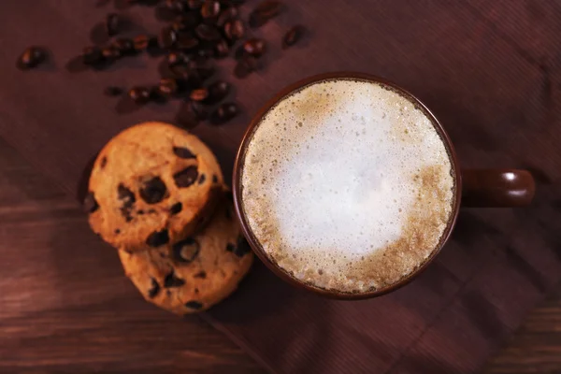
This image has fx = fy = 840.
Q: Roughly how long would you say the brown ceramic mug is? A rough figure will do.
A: 12 centimetres
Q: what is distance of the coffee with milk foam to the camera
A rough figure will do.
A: 33 centimetres
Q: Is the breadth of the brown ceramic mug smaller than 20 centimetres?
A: Yes
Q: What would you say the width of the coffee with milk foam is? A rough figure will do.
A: 8 centimetres
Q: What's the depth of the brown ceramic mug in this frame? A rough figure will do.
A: 34 centimetres
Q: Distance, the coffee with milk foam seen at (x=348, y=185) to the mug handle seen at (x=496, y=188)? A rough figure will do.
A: 6 centimetres
